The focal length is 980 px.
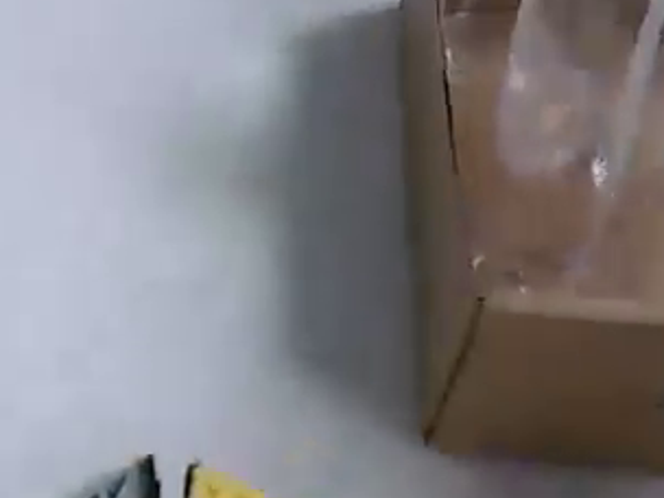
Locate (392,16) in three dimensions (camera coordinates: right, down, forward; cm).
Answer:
(1.8, -7.2, 31.2)

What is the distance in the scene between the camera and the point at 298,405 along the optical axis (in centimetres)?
22.0

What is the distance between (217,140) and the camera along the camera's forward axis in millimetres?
272

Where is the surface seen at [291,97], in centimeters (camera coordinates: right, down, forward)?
(-1.2, -4.4, 28.6)

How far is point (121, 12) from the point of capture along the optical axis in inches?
11.98

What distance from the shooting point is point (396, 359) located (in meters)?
0.231

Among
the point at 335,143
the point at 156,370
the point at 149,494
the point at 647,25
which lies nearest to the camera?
the point at 149,494

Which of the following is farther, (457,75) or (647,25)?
(457,75)

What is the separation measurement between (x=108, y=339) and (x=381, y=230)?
7.6 centimetres

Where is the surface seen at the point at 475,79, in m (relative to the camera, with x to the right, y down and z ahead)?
(0.040, -0.048, 0.288)

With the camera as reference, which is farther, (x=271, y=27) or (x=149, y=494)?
(x=271, y=27)

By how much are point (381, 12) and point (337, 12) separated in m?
0.014

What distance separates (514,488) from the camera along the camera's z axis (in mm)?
212

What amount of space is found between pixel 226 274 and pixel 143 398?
0.040 metres

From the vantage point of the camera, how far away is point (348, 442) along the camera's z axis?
0.215 metres

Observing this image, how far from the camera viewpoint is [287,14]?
1.016 ft

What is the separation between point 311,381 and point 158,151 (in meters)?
0.083

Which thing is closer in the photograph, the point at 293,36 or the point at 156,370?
the point at 156,370

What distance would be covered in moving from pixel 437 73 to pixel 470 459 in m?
0.089

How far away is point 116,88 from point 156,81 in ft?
0.038

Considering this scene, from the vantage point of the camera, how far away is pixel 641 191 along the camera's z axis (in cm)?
20.9

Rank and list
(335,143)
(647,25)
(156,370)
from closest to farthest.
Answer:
(647,25) → (156,370) → (335,143)

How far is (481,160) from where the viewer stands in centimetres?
26.7
